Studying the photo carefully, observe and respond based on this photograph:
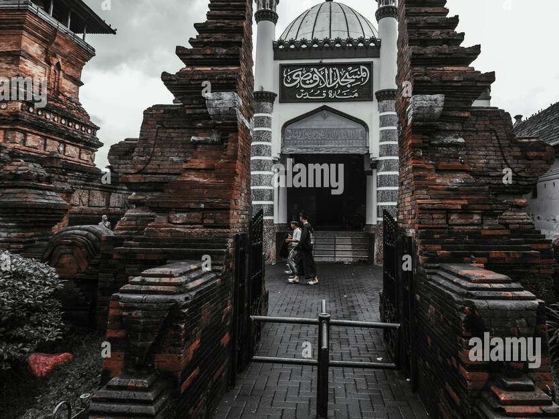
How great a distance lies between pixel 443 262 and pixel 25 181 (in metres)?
6.84

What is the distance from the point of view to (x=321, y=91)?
15618 mm

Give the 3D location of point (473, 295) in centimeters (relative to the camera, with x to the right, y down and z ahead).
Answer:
(164, 72, 282)

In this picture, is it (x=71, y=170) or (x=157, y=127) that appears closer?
(x=157, y=127)

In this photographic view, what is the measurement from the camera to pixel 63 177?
12.1m

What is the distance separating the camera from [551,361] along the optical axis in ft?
13.5

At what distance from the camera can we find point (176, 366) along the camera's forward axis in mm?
2925

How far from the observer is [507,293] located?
109 inches

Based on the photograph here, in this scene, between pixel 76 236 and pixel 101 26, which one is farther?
pixel 101 26

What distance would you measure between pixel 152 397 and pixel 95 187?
12.5 m

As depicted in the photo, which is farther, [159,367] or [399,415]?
[399,415]

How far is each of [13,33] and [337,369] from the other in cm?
1967

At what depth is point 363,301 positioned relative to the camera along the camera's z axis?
8.35 m

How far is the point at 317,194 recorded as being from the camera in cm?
2258

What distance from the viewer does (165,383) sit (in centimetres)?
289

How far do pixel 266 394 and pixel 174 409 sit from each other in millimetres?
1533

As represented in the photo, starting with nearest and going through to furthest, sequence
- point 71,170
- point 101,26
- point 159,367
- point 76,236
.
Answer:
point 159,367, point 76,236, point 71,170, point 101,26

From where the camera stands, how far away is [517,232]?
4140 millimetres

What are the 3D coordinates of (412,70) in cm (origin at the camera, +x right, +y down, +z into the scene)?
(178, -183, 448)

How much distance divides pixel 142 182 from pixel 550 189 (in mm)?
18231

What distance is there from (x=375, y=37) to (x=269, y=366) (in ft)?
53.0

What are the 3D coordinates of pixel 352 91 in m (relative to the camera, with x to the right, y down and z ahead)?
(3.32, -5.26, 15.42)

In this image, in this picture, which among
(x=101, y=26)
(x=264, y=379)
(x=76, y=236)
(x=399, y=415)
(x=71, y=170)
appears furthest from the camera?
(x=101, y=26)
